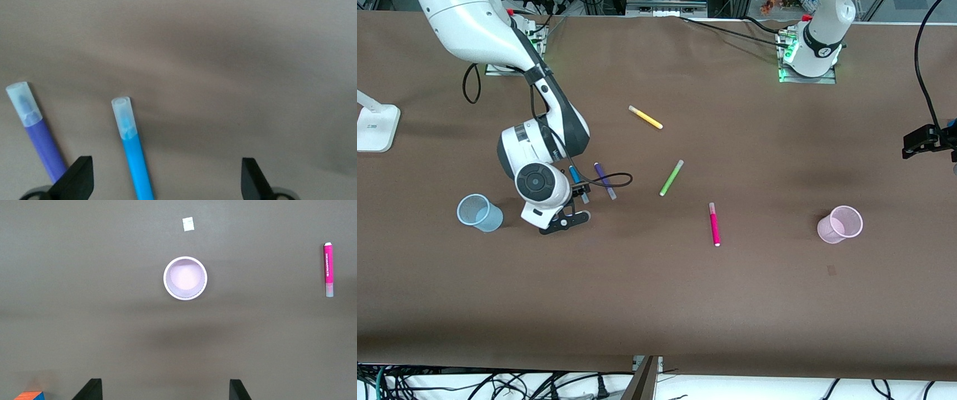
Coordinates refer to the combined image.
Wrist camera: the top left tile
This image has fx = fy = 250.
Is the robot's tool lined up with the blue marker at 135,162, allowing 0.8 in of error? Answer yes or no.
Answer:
no
